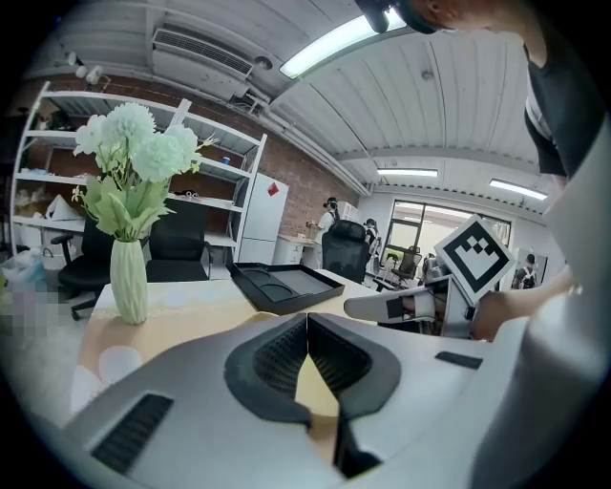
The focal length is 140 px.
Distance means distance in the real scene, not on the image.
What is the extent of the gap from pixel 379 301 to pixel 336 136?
312.5cm

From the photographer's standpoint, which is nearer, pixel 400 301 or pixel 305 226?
pixel 400 301

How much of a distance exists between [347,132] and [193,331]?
10.103 ft

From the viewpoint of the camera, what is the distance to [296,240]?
2427mm

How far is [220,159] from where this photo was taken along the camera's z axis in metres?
1.690

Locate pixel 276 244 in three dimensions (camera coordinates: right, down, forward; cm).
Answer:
(-49.6, -0.4, 246.9)

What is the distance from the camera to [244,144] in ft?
5.016

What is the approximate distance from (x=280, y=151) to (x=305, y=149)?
19.41 inches

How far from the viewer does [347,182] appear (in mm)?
3661

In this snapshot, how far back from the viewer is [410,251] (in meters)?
3.179

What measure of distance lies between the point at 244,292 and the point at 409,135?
9.604ft

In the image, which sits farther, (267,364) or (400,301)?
(400,301)

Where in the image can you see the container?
(316, 388)

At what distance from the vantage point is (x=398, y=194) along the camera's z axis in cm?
372.2

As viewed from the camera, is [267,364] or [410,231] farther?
[410,231]

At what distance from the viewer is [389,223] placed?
3950 millimetres

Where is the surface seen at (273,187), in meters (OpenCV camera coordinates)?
(-0.411, -0.754, 1.790)

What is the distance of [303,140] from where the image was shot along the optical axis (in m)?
2.210
